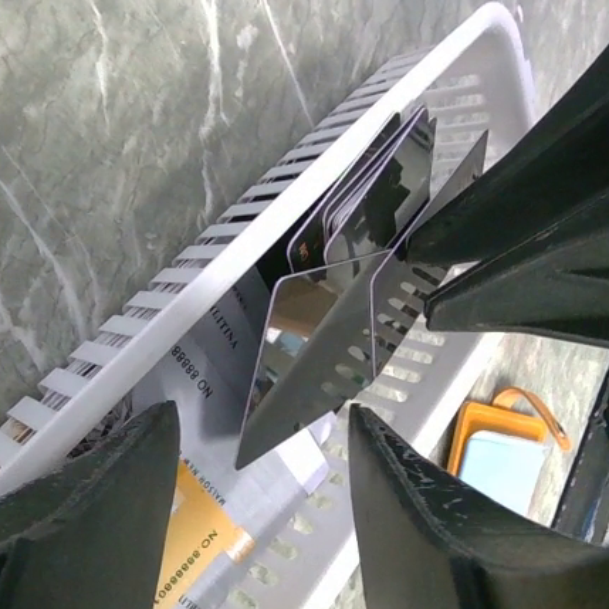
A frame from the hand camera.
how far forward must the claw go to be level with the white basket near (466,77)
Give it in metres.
0.133 metres

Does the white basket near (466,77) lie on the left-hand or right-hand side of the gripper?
Right

